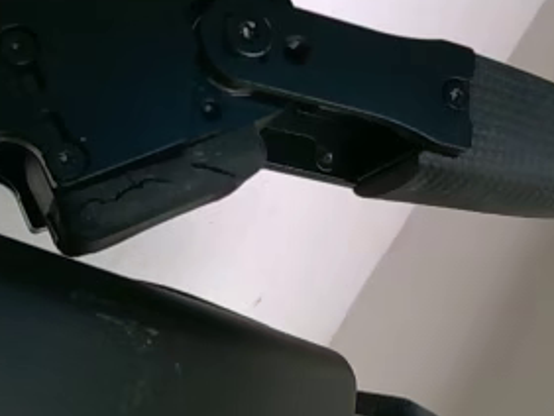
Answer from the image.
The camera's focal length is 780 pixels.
Operator: Would you say the point at (427,4) or the point at (364,334) is farther from the camera? Reply in plain English.
Robot: It's the point at (364,334).
